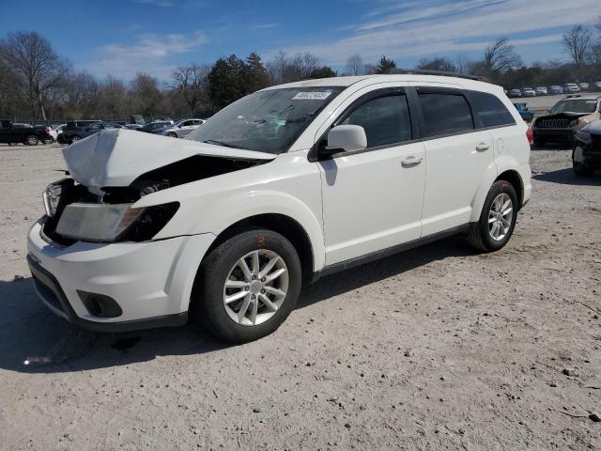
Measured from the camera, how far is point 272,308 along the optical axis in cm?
345

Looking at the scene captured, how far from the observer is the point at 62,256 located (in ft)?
9.75

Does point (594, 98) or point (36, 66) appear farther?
point (36, 66)

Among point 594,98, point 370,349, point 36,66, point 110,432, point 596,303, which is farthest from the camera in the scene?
point 36,66

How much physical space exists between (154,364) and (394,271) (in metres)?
2.53

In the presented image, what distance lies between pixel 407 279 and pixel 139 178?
2582 millimetres

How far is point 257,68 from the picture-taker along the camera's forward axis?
2844 inches

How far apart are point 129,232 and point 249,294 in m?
0.89

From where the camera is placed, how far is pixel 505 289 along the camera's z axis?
423 cm

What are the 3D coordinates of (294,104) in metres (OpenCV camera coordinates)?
(-0.05, -0.99, 4.01)

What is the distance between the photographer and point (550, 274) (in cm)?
456

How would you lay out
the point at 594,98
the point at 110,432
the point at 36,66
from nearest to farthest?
the point at 110,432 < the point at 594,98 < the point at 36,66

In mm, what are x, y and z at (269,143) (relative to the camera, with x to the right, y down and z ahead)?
(-237, -618, 3689)

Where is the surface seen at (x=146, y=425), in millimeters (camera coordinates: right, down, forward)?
(-809, 1045, 2570)

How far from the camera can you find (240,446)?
7.85ft

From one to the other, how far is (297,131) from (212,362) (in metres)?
1.75

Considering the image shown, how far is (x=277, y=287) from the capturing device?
11.5 ft

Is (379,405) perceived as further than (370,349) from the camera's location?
No

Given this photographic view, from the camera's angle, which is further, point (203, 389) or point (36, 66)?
point (36, 66)

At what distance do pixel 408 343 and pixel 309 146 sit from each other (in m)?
1.56

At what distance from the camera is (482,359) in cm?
312

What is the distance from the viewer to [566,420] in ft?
8.21

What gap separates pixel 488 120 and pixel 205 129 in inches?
113
